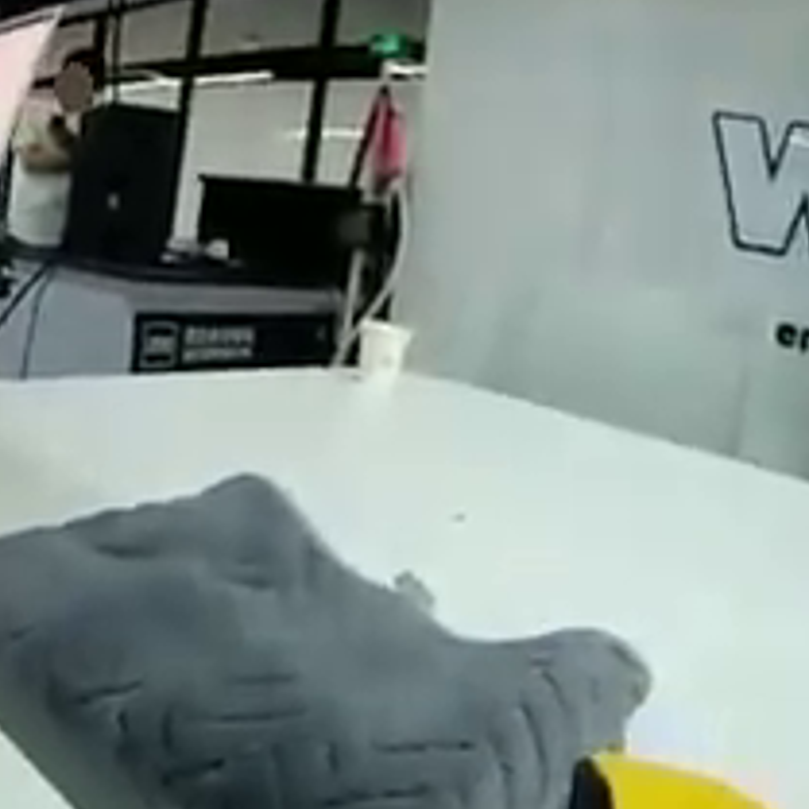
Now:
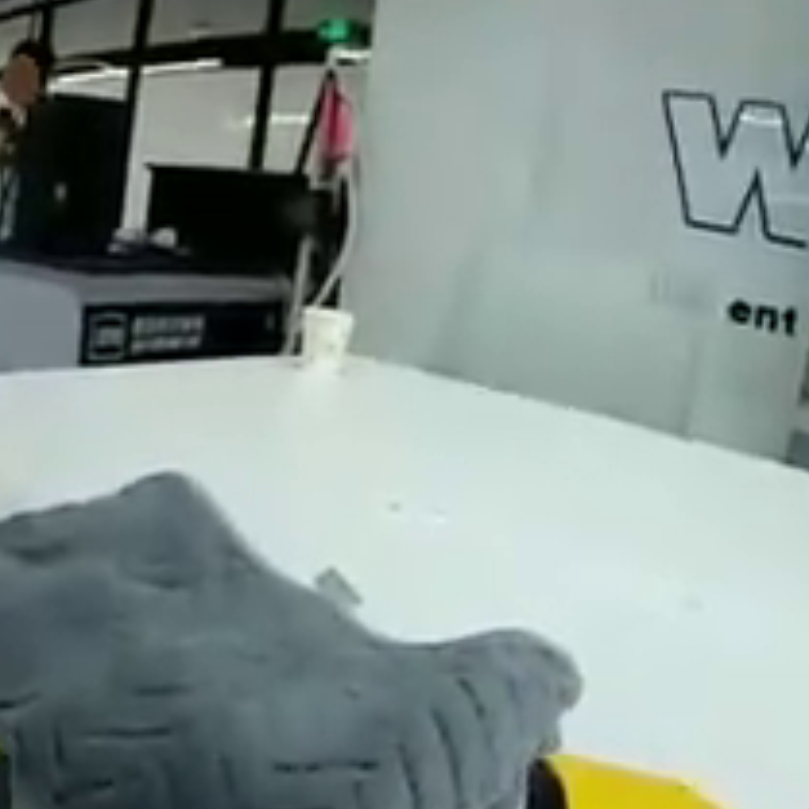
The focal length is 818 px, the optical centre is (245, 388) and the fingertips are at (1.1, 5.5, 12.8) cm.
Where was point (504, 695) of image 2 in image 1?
[584, 690]
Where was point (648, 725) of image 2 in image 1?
[696, 728]
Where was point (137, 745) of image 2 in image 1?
[245, 729]
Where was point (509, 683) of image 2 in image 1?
[587, 678]
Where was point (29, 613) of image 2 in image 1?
[123, 607]
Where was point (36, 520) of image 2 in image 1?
[123, 518]
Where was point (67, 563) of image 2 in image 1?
[157, 560]
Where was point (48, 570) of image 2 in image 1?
[138, 567]
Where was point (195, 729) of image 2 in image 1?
[301, 715]
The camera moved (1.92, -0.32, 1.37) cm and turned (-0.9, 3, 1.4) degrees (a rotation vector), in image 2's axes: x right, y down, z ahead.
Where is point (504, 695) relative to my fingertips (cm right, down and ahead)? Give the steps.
In image 1: (584, 690)
Lens distortion: too large to triangulate
Depth by eye ~ 22.3 cm
Right of the camera ~ 7.7 cm
Down from the camera ~ 9.2 cm
Offset = (right, down, depth) - fingertips = (7.7, 9.2, 22.3) - (1.1, 5.5, 12.8) = (6.6, 3.7, 9.5) cm
Would closing now pinch that exact spot? no
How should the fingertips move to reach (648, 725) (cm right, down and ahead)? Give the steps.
In image 1: (696, 728)
Lens distortion: too large to triangulate
Depth by eye ~ 31.1 cm
Right of the camera ~ 18.0 cm
Down from the camera ~ 15.1 cm
Offset = (right, down, depth) - fingertips = (18.0, 15.1, 31.1) - (1.1, 5.5, 12.8) = (16.9, 9.6, 18.3) cm
Would closing now pinch that exact spot? no
